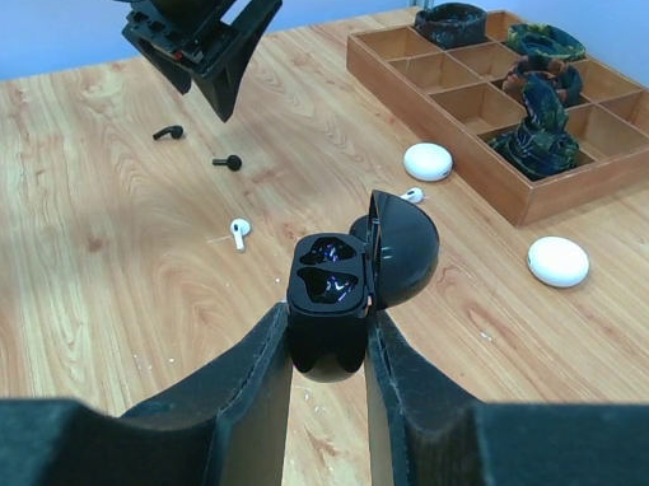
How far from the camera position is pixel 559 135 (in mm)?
432

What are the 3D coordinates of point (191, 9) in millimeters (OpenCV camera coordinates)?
(-103, -181, 391)

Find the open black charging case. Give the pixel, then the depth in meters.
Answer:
(330, 274), 0.130 meters

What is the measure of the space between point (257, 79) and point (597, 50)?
43.9cm

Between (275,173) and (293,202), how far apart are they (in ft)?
0.163

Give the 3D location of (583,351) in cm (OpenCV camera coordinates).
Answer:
(19.5, 8.2, 35.8)

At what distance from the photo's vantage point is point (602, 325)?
376 mm

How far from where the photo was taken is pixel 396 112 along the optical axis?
23.07 inches

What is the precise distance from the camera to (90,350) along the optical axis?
1.174 feet

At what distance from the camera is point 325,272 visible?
0.426ft

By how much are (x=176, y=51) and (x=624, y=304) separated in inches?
16.35

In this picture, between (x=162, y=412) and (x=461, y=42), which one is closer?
(x=162, y=412)

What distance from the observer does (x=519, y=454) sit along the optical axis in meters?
0.031

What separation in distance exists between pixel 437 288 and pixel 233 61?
0.260 m

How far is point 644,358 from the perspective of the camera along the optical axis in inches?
13.97

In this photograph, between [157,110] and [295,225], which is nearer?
[295,225]

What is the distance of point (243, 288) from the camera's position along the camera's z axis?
0.399 m

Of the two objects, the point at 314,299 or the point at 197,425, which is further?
the point at 314,299
